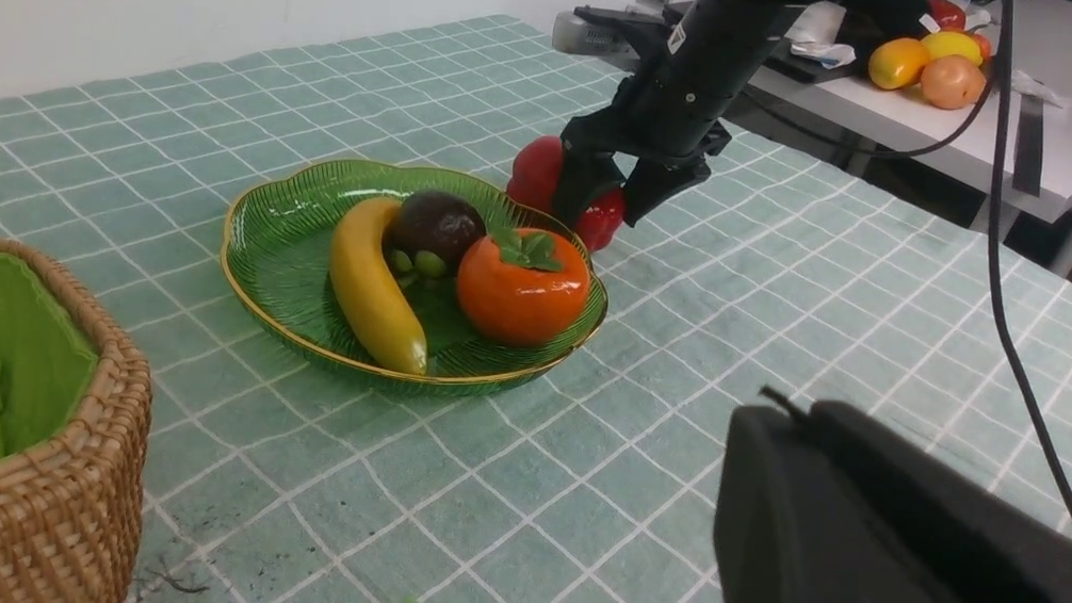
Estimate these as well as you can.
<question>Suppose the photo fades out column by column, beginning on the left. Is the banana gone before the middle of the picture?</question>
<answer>yes</answer>
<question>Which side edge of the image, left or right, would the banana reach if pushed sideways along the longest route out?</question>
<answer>right</answer>
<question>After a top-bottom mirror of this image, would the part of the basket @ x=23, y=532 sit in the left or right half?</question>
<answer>left</answer>
